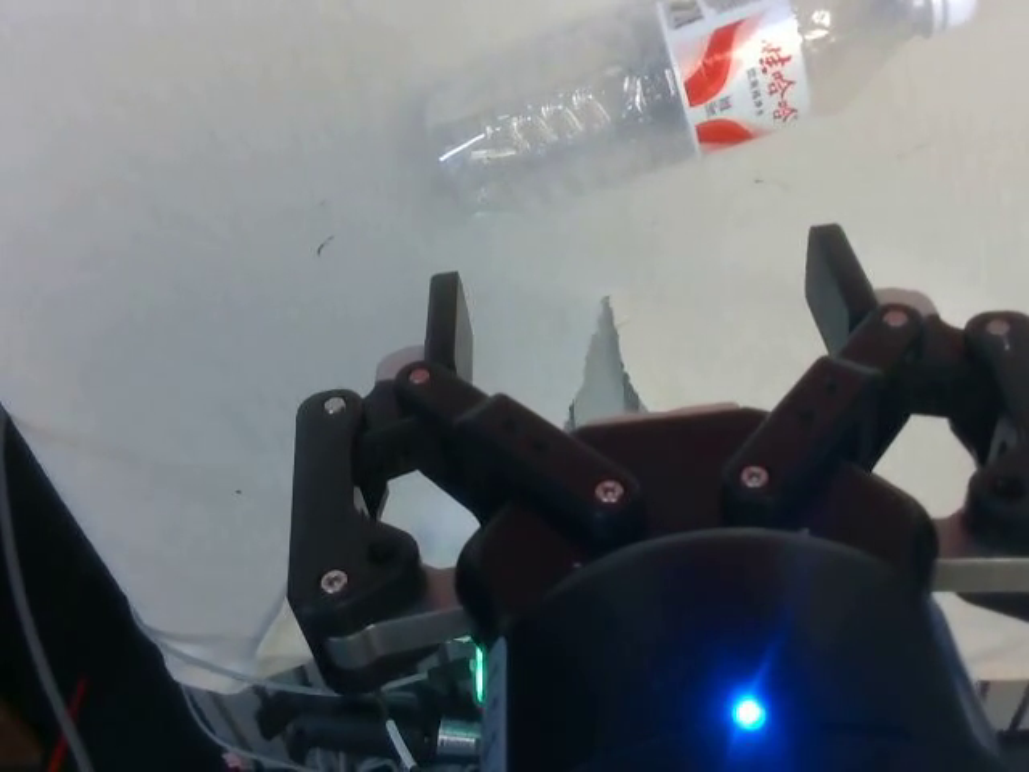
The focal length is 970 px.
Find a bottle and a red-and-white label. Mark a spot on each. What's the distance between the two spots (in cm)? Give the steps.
Bottle: pixel (637, 89), depth ~ 39.5 cm
Red-and-white label: pixel (737, 55), depth ~ 38.4 cm
Difference in the image plane ~ 3.8 cm
Depth difference = 39.5 - 38.4 = 1.1 cm
Distance = sqrt(difference in the image plane**2 + depth difference**2) = sqrt(3.8**2 + 1.1**2) = 4.0 cm
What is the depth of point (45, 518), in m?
0.680
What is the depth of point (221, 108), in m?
0.465
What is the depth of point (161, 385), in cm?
58.5
